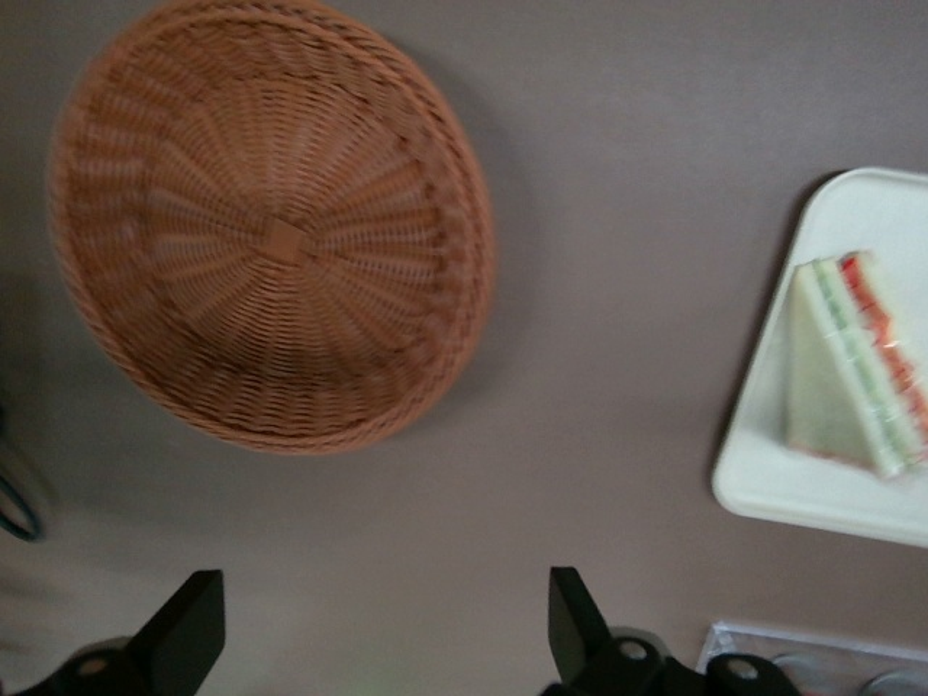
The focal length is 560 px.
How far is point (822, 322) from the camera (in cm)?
37.6
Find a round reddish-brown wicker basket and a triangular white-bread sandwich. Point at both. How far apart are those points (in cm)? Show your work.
Round reddish-brown wicker basket: pixel (271, 206), depth ≈ 39.8 cm
Triangular white-bread sandwich: pixel (856, 402), depth ≈ 35.0 cm
Difference in the image plane ≈ 40.6 cm
Depth difference = 39.8 − 35.0 = 4.8 cm
Total distance = √(difference in the image plane² + depth difference²) = √(40.6² + 4.8²) = 40.9 cm
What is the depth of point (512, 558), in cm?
49.1
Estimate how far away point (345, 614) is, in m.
0.528
